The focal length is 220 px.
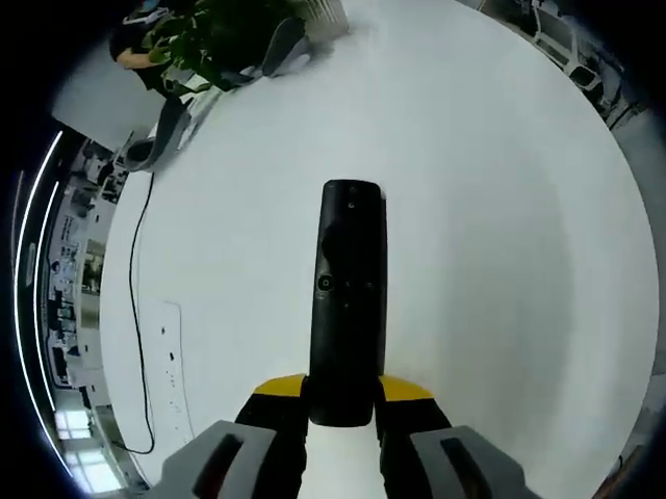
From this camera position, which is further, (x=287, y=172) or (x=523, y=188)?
(x=287, y=172)

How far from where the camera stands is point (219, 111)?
0.817 ft

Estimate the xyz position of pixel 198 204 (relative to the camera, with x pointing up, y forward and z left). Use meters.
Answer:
(0.071, 0.203, 0.166)

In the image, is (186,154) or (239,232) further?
(186,154)

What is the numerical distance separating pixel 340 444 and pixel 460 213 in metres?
0.177

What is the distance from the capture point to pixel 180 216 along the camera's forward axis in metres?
0.213

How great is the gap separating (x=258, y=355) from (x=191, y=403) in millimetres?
133

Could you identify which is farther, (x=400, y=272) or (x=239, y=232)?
(x=239, y=232)

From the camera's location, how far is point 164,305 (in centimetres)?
19.6

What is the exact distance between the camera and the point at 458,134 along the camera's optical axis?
133 millimetres

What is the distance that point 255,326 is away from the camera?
15.2 centimetres

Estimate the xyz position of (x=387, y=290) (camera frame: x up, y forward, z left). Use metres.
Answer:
(-0.014, 0.130, -0.026)

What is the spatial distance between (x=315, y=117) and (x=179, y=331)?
10.23 inches

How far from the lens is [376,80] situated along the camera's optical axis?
167mm

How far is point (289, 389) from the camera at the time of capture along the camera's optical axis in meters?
0.083

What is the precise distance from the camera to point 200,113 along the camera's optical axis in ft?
0.915

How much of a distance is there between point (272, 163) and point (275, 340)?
151 millimetres

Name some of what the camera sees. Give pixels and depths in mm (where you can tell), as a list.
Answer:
- white power strip [172,364]: 179 mm
- white table [500,208]: 117 mm
- small round button [326,282]: 118 mm
- black cable [135,317]
- plant [213,36]
- black remote control [349,296]: 116 mm
